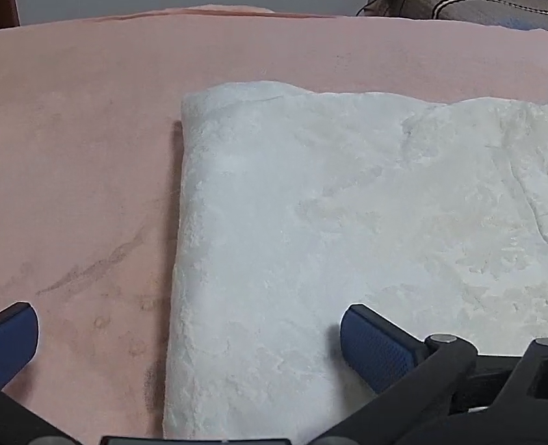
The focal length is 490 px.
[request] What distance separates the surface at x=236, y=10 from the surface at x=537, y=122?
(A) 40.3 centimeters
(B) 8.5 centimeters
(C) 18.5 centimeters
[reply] A
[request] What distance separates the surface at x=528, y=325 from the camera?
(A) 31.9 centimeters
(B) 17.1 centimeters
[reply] B
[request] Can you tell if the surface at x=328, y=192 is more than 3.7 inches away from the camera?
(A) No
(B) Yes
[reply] B
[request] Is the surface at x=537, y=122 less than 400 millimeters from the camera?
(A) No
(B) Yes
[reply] B
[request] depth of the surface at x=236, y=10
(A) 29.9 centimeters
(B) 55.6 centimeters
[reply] B
